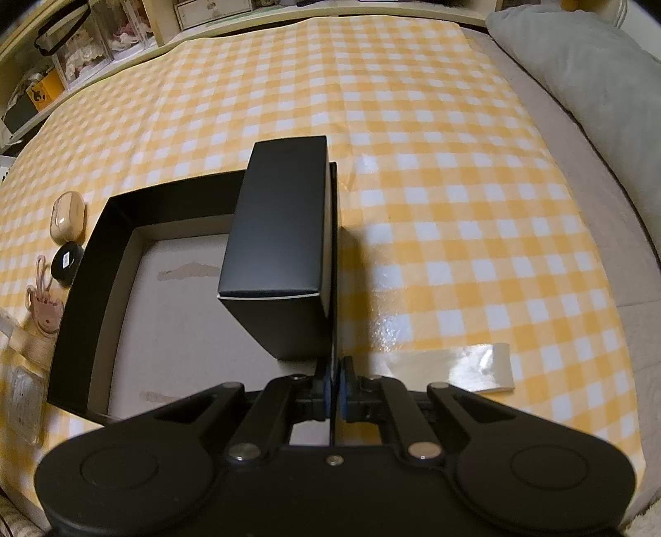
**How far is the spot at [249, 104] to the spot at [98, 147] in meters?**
Somewhere around 0.255 m.

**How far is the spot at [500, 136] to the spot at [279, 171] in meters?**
Somewhere around 0.284 m.

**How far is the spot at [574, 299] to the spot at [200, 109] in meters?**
Somewhere around 0.476 m.

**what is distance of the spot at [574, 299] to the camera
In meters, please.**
0.205 m, roughly.

